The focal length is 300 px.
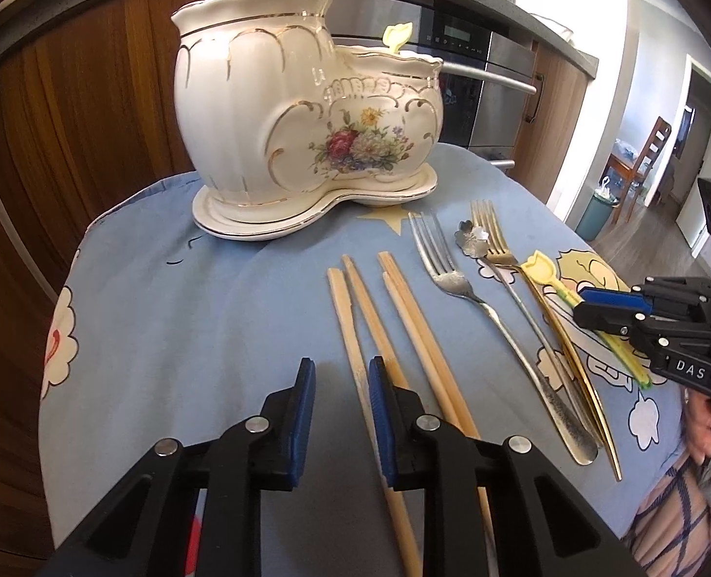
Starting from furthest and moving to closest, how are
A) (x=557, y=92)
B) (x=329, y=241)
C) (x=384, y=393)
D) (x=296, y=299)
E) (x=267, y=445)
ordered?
(x=557, y=92) → (x=329, y=241) → (x=296, y=299) → (x=384, y=393) → (x=267, y=445)

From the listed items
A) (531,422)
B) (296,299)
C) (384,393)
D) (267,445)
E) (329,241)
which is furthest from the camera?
(329,241)

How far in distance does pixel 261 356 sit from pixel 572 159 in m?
1.234

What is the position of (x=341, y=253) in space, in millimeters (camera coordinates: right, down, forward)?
(-8, -22, 181)

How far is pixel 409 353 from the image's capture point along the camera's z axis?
138 millimetres

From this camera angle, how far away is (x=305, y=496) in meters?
0.091

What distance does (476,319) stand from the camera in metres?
0.156

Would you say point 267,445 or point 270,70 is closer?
point 267,445

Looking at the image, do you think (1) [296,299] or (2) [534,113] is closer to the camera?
(1) [296,299]

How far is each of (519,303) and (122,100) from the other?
1.468 ft

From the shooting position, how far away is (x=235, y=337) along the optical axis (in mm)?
133

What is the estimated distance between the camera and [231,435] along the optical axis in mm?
68

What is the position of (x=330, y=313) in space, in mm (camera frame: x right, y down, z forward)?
(-12, 13, 150)

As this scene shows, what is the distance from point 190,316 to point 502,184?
308 mm

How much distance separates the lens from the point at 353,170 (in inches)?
7.06

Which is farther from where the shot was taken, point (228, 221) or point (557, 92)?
point (557, 92)

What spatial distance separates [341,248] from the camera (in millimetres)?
183

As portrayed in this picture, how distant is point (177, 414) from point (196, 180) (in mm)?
200

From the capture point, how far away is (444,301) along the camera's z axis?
16.3 cm

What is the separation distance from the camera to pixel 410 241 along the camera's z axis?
19.6 centimetres

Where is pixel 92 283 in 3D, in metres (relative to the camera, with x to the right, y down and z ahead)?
(-0.169, -0.005, 0.137)

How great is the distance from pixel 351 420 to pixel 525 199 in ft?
0.909

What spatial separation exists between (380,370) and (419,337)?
0.132 feet
